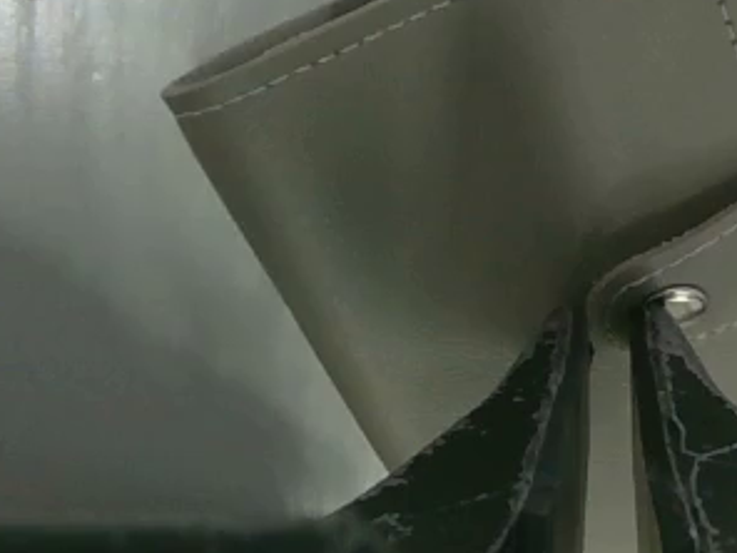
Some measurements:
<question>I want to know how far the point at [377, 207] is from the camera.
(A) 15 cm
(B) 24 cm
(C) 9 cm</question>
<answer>A</answer>
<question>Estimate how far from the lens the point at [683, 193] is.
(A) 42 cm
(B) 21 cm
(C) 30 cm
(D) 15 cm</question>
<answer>D</answer>
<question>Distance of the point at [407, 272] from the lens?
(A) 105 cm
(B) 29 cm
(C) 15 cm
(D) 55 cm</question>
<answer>C</answer>
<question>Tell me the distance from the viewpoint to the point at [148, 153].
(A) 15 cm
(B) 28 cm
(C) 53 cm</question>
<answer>A</answer>
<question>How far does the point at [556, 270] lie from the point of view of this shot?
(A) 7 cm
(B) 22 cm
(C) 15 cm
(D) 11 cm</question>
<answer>C</answer>
